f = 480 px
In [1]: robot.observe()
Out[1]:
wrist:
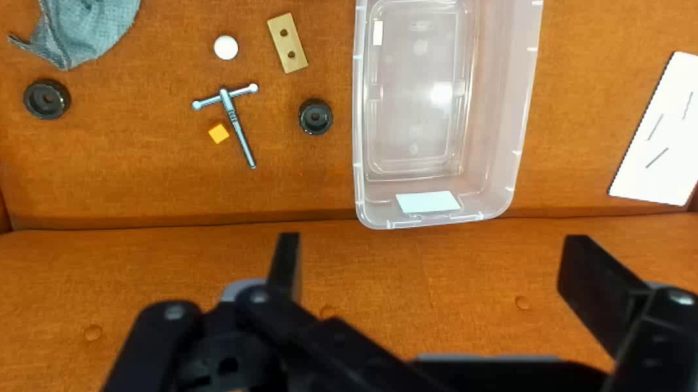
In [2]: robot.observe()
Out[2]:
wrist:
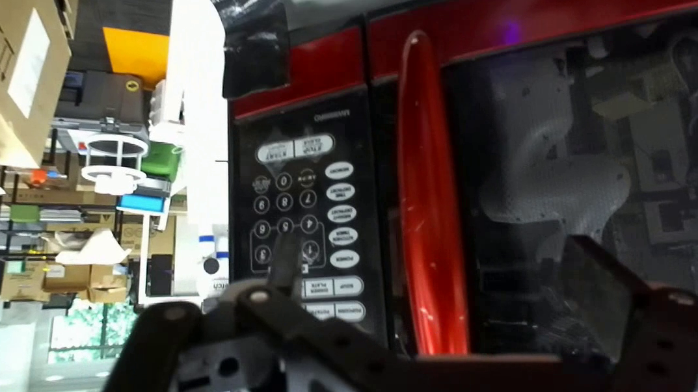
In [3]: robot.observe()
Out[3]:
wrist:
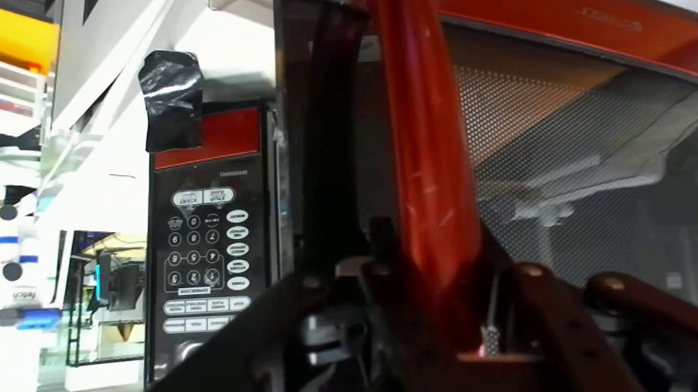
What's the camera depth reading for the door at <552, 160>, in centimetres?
approx. 25.2 cm
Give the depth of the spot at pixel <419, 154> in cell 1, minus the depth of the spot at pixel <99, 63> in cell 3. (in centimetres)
42.4 cm
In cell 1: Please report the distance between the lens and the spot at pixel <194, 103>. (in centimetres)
approx. 85.4 cm
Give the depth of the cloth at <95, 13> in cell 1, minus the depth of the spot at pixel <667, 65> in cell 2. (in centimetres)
53.0 cm
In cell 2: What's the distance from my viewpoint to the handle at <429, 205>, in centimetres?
approx. 22.8 cm
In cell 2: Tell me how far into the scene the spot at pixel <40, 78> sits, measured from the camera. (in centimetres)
approx. 120.0 cm
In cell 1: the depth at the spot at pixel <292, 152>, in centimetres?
approx. 92.3 cm
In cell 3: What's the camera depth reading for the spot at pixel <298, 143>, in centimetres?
approx. 18.6 cm
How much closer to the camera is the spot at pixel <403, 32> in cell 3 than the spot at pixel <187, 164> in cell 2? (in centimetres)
50.6 cm
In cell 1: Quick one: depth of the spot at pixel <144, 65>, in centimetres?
approx. 82.4 cm
